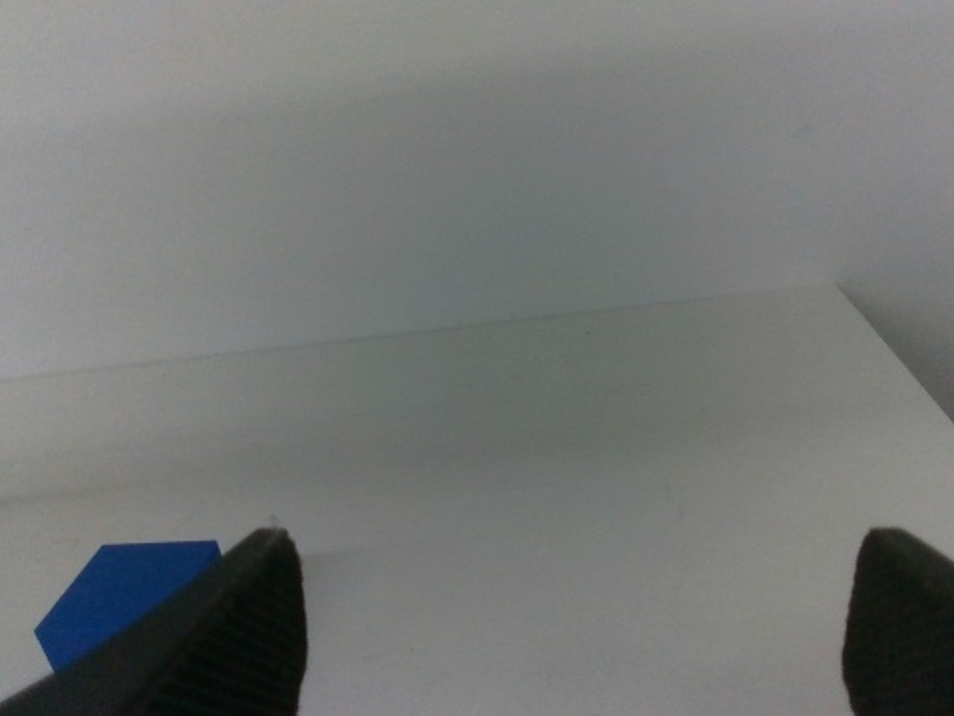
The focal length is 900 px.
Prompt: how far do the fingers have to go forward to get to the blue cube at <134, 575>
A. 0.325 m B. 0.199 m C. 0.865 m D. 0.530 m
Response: B.

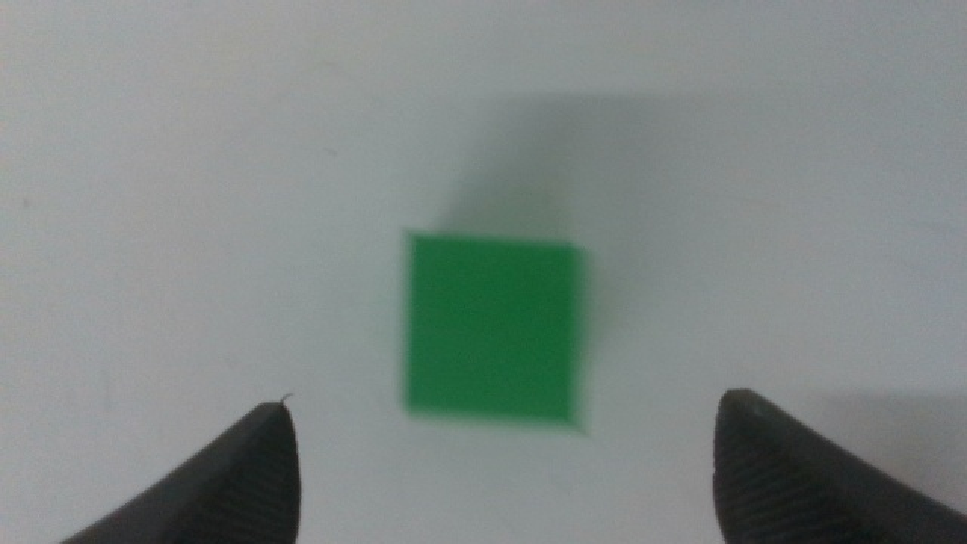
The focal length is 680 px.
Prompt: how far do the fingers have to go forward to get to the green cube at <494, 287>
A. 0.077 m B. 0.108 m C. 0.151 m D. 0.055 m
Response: B.

